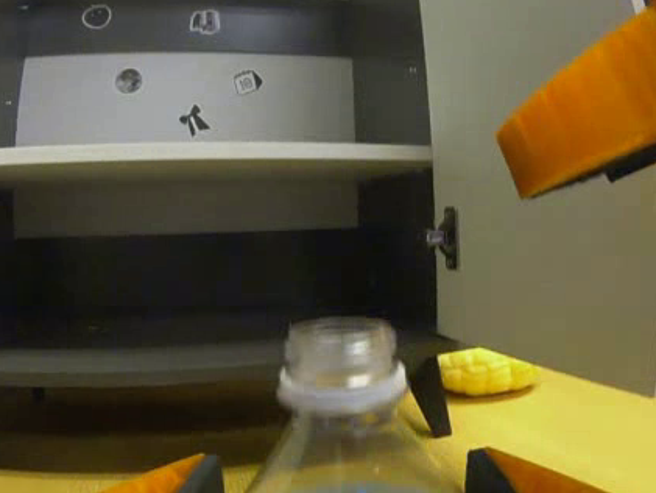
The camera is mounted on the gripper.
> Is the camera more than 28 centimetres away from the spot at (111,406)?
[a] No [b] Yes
[b] Yes
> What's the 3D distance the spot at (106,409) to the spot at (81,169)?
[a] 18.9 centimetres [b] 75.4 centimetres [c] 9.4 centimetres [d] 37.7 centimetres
[d] 37.7 centimetres
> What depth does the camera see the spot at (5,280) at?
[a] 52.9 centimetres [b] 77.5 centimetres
[a] 52.9 centimetres
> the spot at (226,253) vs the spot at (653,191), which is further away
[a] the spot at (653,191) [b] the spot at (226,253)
[b] the spot at (226,253)
